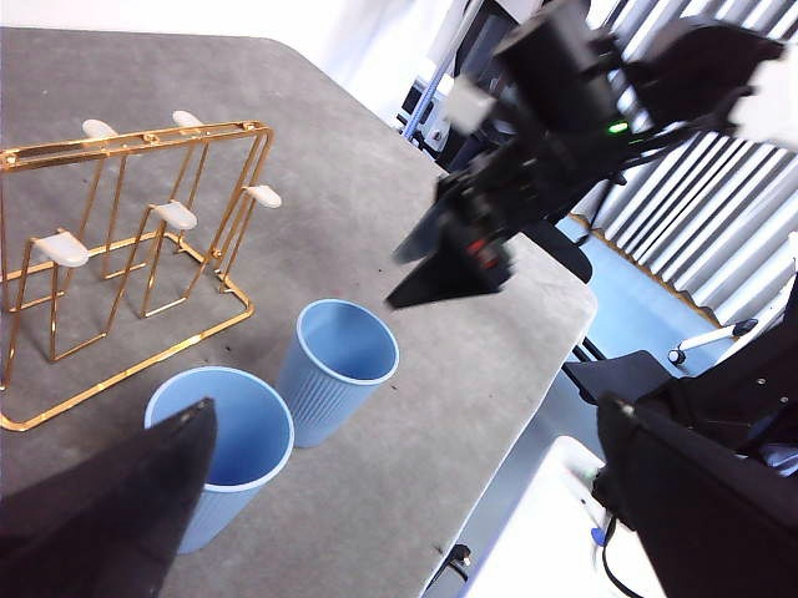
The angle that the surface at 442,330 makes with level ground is 0°.
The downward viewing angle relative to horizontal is 34°.
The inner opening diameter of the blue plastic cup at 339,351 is 76 millimetres.
